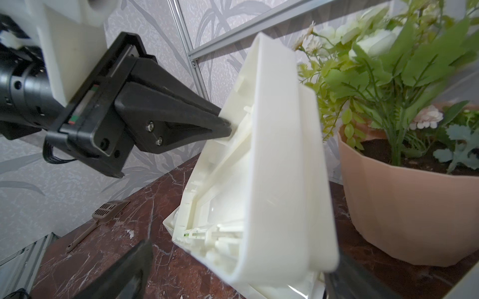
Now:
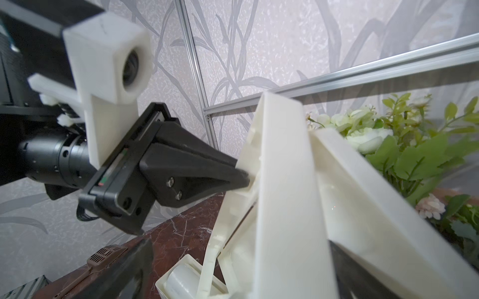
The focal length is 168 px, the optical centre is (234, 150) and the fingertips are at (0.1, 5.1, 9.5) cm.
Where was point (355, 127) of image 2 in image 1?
[364, 33]
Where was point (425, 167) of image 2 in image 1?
[436, 67]
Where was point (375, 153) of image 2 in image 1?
[387, 52]
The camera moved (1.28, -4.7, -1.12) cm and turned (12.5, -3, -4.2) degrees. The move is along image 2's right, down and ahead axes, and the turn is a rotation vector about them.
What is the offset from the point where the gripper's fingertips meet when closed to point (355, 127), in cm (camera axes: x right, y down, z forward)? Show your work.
Same point in image 1: (364, 33)
Lens distortion: small, but non-square pixels can throw off triangulation
Depth by eye ≈ 23.4 cm
Right of the camera ≈ 16.9 cm
Down from the camera ≈ -3.0 cm
Offset = (right, down, depth) − fingertips = (16.9, -3.0, 23.4) − (0.1, 5.1, 9.5) = (16.8, -8.1, 13.9) cm
Between the fingers? no
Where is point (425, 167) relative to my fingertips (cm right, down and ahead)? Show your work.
Same point in image 1: (436, 67)
Lens distortion: small, but non-square pixels can throw off triangulation
Depth by eye ≈ 20.0 cm
Right of the camera ≈ 22.9 cm
Down from the camera ≈ 1.8 cm
Offset = (right, down, depth) − fingertips = (22.9, 1.8, 20.0) − (0.1, 5.1, 9.5) = (22.8, -3.3, 10.5) cm
Between the fingers? no
